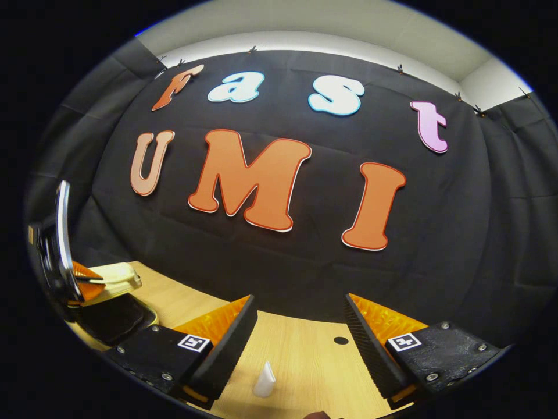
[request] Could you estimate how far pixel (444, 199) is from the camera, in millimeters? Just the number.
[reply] 470
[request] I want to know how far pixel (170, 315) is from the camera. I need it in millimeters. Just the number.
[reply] 438
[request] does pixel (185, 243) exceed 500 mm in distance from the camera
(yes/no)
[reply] yes
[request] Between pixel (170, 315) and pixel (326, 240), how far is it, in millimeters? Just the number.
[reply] 584
